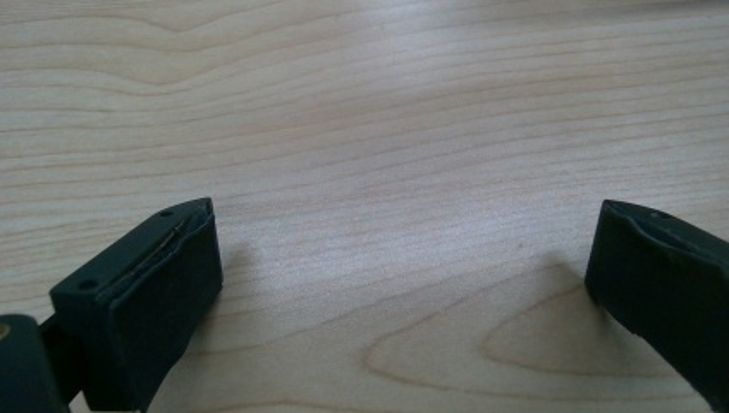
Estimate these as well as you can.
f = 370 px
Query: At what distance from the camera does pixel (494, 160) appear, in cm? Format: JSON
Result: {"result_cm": 11.1}
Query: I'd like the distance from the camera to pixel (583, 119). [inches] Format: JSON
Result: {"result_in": 4.6}
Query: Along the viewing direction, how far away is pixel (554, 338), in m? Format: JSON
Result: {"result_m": 0.090}
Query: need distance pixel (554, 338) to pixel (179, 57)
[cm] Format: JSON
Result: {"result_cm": 14.4}
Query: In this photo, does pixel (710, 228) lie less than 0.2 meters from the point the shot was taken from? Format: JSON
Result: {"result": true}
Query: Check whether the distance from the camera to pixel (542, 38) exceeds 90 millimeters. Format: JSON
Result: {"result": true}
